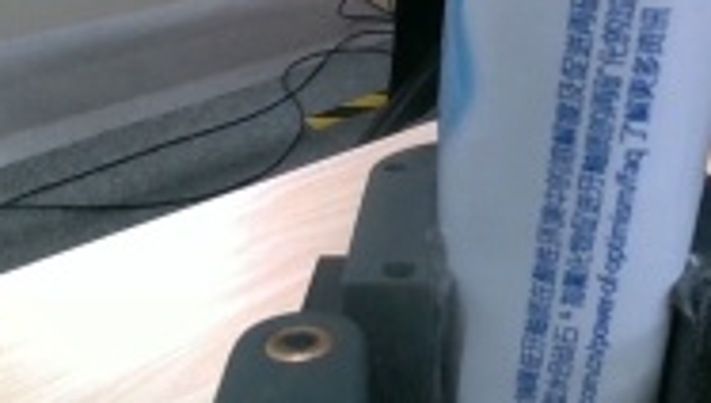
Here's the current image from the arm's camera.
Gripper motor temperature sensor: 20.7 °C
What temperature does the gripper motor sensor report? 20.7 °C
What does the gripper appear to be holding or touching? A white tube with blue writing
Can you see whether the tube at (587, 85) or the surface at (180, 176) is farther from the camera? the surface at (180, 176)
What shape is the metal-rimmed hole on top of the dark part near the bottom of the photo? Round
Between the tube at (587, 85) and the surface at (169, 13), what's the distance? 226.7 centimeters
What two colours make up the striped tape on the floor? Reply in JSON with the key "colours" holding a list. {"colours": ["yellow", "black"]}
